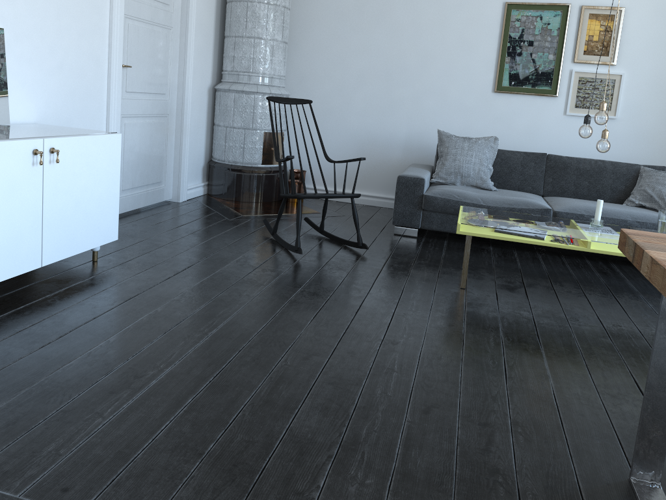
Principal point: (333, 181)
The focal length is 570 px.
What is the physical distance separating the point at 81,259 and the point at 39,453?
1824 millimetres

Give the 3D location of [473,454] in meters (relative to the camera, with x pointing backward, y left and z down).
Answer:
(-1.75, -0.43, 0.83)

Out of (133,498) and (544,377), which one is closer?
(133,498)

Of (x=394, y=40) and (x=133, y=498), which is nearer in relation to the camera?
(x=133, y=498)

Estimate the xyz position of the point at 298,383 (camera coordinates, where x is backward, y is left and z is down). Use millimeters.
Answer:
(-2076, 126, 732)

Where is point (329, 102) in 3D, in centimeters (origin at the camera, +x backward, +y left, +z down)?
(-573, 4, -79)

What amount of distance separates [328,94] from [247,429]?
4.28m

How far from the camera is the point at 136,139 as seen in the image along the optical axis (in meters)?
4.43

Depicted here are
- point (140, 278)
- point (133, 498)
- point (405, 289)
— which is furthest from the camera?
point (405, 289)

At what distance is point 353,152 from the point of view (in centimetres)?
573

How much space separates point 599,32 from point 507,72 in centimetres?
84

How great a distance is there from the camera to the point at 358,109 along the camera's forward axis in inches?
223

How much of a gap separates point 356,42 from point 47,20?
9.79ft

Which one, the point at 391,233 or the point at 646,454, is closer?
the point at 646,454

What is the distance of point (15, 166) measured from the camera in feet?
8.17

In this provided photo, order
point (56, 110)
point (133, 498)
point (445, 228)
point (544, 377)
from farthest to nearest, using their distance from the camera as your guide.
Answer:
point (445, 228), point (56, 110), point (544, 377), point (133, 498)

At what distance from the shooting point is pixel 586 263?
418 centimetres

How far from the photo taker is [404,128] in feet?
18.3

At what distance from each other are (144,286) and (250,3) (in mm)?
3107

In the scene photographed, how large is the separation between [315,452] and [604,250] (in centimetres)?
209

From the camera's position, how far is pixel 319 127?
5785 mm

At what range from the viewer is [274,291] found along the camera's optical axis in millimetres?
3020

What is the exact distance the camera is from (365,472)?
5.30 feet
